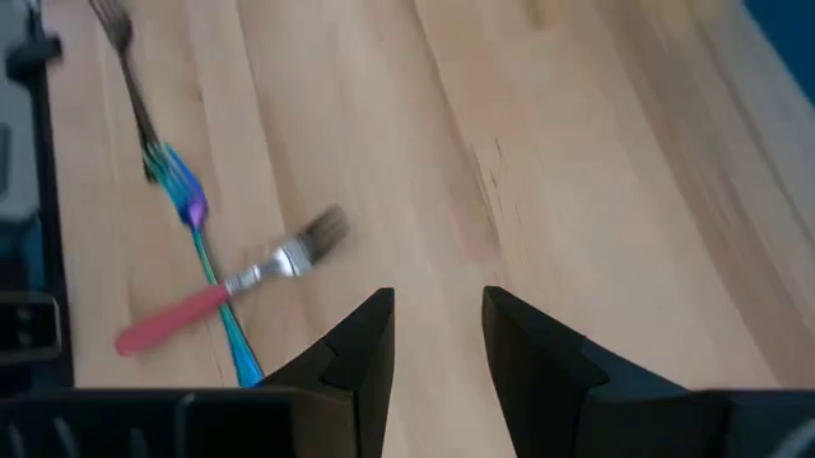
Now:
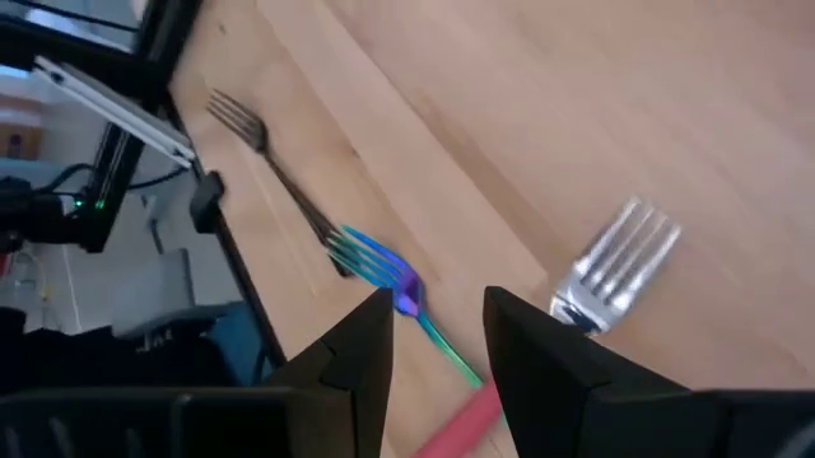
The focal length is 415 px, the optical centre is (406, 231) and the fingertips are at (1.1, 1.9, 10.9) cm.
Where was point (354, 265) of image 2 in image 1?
[161, 175]
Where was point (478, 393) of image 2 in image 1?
[211, 289]
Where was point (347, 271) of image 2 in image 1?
[152, 176]
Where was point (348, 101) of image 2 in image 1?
[213, 60]
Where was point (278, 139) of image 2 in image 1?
[139, 49]
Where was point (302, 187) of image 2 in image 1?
[144, 102]
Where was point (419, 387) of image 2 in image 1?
[173, 276]
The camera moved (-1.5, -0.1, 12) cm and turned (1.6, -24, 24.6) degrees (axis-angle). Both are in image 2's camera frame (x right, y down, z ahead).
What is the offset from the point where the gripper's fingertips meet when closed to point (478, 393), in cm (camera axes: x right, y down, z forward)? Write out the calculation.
Match in image 1: (211, 289)
Lens distortion: small
Without the rotation = (211, 289) rotated by (-1.6, 24, -24.6) degrees = (432, 330)
Disparity in y = 330 - 393 = -63 px
Pixels from centre = 330 - 231 = 99 px
Depth = (focal length · move down - pixels from centre · move ahead) / disparity = (415 · (-0.1) - 99 · 12) / (-63) = (-41.5 - 1188) / (-63) = -1229.5 / (-63) = 19.5 cm
Right of the camera = (x - centre x) · depth / focal length = (478 - 406) · 19.5 / 415 = 3.4 cm
Down from the camera = (y - centre y) · depth / focal length = (393 - 231) · 19.5 / 415 = 7.6 cm
From the fingertips = (right, down, depth) - fingertips = (3.4, 7.6, 19.5) - (1.1, 1.9, 10.9) = (2.3, 5.7, 8.6) cm
Between the fingers? no
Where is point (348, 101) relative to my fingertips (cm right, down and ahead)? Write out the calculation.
Match in image 1: (213, 60)
Lens distortion: small
Without the rotation = (213, 60) rotated by (-1.6, 24, -24.6) degrees = (352, 142)
Disparity in y = 142 - 101 = 41 px
Pixels from centre = 142 - 231 = -89 px
Depth = (focal length · move down - pixels from centre · move ahead) / disparity = (415 · (-0.1) - (-89) · 12) / 41 = (-41.5 - (-1068)) / 41 = 1026.5 / 41 = 25.0 cm
Right of the camera = (x - centre x) · depth / focal length = (348 - 406) · 25.0 / 415 = -3.5 cm
Down from the camera = (y - centre y) · depth / focal length = (101 - 231) · 25.0 / 415 = -7.8 cm
From the fingertips = (right, down, depth) - fingertips = (-3.5, -7.8, 25.0) - (1.1, 1.9, 10.9) = (-4.6, -9.7, 14.1) cm
Between the fingers? no
